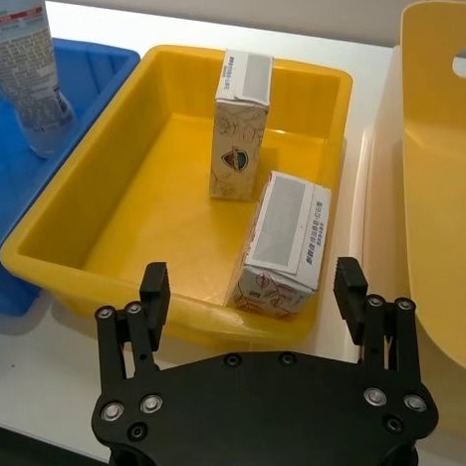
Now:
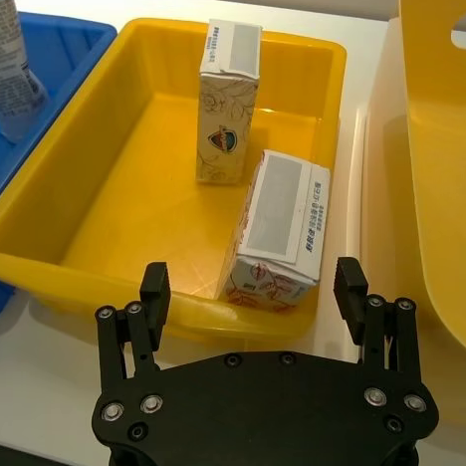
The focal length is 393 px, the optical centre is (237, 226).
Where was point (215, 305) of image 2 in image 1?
[223, 310]
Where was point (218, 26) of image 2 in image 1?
[233, 56]
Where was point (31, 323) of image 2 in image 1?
[52, 322]
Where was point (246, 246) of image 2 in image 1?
[252, 257]
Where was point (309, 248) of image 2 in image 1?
[309, 260]
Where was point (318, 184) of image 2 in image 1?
[319, 203]
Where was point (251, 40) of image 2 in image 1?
[263, 69]
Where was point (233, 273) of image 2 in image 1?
[240, 281]
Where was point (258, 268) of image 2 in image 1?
[262, 277]
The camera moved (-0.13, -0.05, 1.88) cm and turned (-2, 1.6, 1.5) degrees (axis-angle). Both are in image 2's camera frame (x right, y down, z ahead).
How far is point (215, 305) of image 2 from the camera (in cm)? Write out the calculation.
Same point in image 1: (223, 310)
Lens distortion: small
Corrected for the turn = (223, 310) rotated by (2, -1.6, -1.5) degrees = (214, 296)
Disparity in y = 296 - 305 = -9 px, too small to triangulate
Depth by eye: about 17.5 cm
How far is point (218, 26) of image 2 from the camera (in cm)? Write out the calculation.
Same point in image 1: (233, 56)
Lens distortion: small
Corrected for the turn = (233, 56) rotated by (2, -1.6, -1.5) degrees = (217, 40)
Disparity in y = 40 - 26 = 14 px
Pixels from centre = 40 - 226 = -186 px
Depth = (focal length * move down - pixels from centre * move ahead) / disparity = (393 * (-0.05) - (-186) * 1.88) / 14 = (-19.65 - (-349.68)) / 14 = 330.03 / 14 = 23.6 cm
